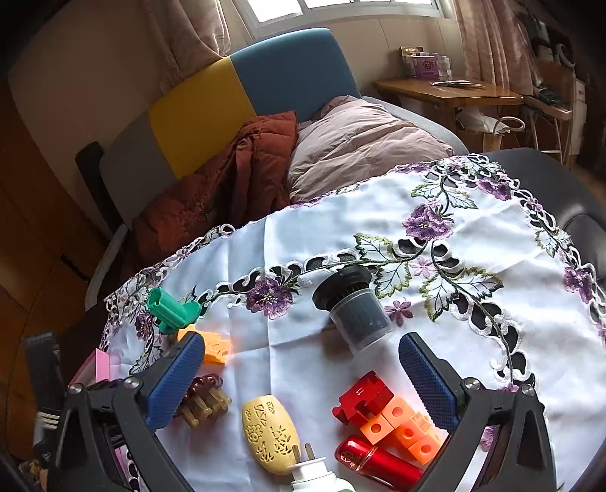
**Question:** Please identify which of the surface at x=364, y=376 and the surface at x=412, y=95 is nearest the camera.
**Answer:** surface at x=364, y=376

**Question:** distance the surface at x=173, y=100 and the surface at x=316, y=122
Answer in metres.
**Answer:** 0.54

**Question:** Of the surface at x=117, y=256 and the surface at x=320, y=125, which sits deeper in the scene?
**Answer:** surface at x=117, y=256

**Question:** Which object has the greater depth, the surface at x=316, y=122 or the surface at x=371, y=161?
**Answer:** surface at x=316, y=122

